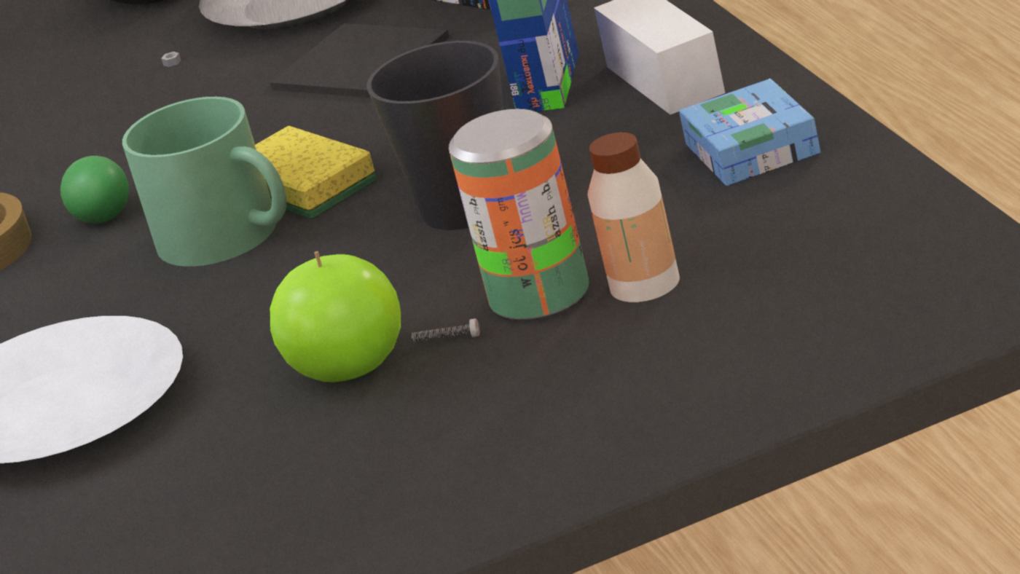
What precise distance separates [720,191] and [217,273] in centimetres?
35.2

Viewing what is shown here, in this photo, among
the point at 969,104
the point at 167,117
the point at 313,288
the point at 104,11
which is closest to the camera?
the point at 313,288

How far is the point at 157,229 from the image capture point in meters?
1.967

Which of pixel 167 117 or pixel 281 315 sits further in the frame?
pixel 167 117

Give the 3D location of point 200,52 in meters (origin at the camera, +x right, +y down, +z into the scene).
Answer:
(-0.252, -0.191, 2.298)

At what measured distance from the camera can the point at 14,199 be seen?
6.790 feet

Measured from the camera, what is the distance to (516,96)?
6.740ft

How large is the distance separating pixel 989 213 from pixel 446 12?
0.616 metres

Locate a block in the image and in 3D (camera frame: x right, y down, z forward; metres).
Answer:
(660, 52), at (0.106, -0.165, 1.984)

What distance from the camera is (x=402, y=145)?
6.221ft

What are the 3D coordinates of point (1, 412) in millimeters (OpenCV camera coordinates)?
(-331, 82, 1835)

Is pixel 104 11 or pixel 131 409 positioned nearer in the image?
pixel 131 409

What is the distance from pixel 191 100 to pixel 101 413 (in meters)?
0.288

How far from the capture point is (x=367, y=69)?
2.177 meters

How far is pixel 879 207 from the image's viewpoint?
1822 mm

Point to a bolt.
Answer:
(449, 331)

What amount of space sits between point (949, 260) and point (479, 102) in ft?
1.111

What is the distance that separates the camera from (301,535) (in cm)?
163.6

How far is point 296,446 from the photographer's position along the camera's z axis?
5.657ft
